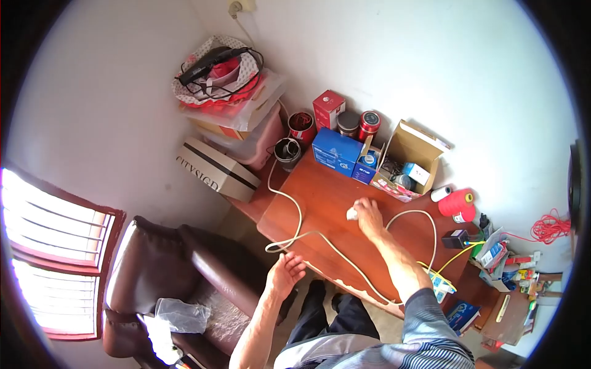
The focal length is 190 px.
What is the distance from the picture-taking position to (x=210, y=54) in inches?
19.98

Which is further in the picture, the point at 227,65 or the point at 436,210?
the point at 436,210

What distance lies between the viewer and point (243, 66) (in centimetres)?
46.7

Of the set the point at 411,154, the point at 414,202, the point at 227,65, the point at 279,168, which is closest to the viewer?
the point at 227,65

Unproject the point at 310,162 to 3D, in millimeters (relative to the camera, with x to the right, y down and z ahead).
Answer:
(68, -97, 759)

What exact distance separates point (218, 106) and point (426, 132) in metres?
0.639

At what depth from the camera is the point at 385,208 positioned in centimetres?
65.0

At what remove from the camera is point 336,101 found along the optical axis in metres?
0.530

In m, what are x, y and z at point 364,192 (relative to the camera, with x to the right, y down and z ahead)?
(0.267, 0.023, 0.685)

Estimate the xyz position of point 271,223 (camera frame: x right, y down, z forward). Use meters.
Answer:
(-0.085, 0.138, 0.696)

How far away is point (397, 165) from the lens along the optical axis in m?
0.641

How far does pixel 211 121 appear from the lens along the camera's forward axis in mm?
546

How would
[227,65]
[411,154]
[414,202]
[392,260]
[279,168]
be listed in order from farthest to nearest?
1. [279,168]
2. [414,202]
3. [411,154]
4. [227,65]
5. [392,260]

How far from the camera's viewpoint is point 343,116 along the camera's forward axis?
56.5 cm

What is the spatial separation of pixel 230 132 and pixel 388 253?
2.049ft

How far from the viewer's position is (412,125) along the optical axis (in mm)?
421

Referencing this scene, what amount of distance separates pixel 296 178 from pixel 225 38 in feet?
2.104

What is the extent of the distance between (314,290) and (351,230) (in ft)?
1.893

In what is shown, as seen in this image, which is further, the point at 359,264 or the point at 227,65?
the point at 359,264

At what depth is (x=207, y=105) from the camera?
1.839 feet

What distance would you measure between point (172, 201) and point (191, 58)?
716mm

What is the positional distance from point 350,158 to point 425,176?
10.19 inches
